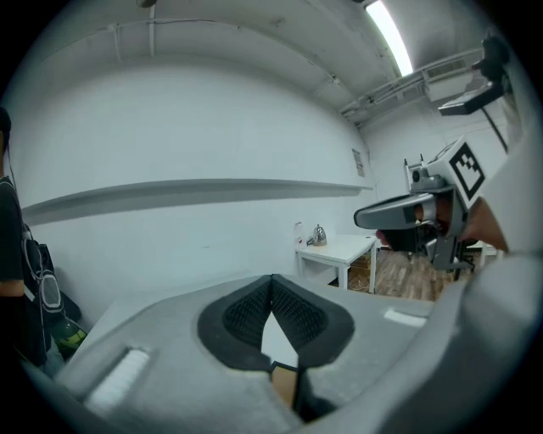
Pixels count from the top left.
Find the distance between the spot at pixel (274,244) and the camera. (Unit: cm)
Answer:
122.6 cm.
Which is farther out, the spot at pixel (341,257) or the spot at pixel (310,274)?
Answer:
The spot at pixel (310,274).
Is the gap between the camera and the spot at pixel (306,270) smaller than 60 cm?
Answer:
No.
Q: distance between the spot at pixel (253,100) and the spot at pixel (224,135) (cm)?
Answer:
59.5 cm.
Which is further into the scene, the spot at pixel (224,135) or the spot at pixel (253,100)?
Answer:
The spot at pixel (253,100).
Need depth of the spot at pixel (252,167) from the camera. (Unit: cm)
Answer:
100.3 cm.
